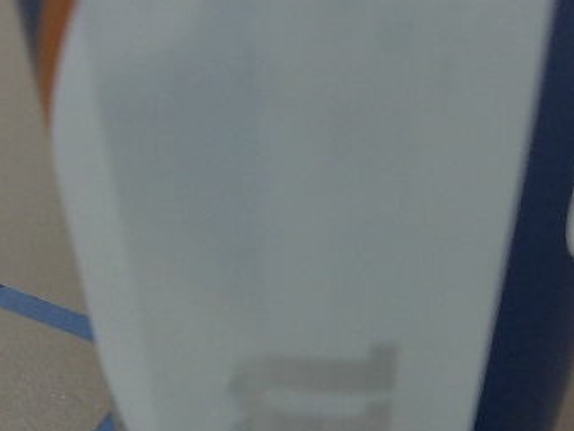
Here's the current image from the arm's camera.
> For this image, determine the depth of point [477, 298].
That's 3.2 inches.
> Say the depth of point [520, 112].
I'd say 2.7 inches.
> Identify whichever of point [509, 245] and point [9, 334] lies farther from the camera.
Point [9, 334] is deeper.
